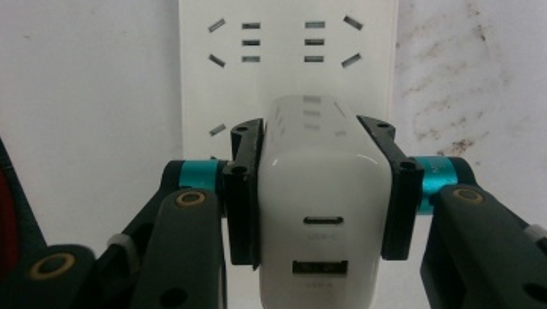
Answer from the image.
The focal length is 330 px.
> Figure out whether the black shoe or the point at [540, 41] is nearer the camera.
can't see any black shoe
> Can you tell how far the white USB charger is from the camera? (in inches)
3.2 inches
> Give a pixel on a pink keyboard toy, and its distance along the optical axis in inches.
no pink keyboard toy in this image
